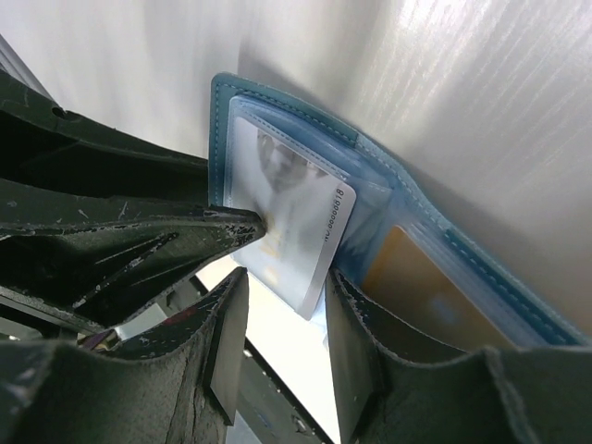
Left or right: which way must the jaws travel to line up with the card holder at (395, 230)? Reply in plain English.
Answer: Right, judging by the image.
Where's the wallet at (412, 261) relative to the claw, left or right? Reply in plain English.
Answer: Going by the photo, right.
